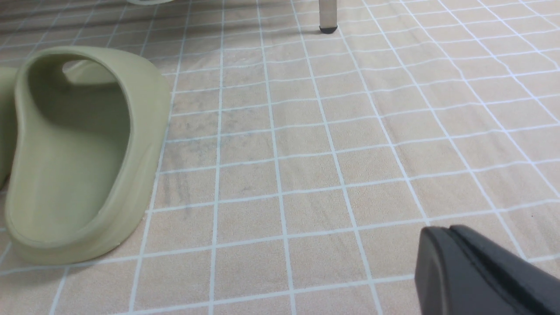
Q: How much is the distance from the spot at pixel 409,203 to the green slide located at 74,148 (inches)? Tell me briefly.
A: 10.5 in
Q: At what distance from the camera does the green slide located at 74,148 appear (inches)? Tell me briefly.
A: About 12.8 in from the camera.
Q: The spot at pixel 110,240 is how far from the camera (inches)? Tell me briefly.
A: 10.4 in.
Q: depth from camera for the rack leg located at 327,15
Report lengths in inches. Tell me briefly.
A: The camera is 18.7 in from the rack leg located at 327,15.
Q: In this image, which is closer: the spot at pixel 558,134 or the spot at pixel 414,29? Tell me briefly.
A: Pretty sure it's the spot at pixel 558,134.
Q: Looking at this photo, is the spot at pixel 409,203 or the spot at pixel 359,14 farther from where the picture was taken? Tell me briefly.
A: I'd go with the spot at pixel 359,14.
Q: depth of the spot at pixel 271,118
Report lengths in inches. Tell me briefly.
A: Approximately 14.5 in.
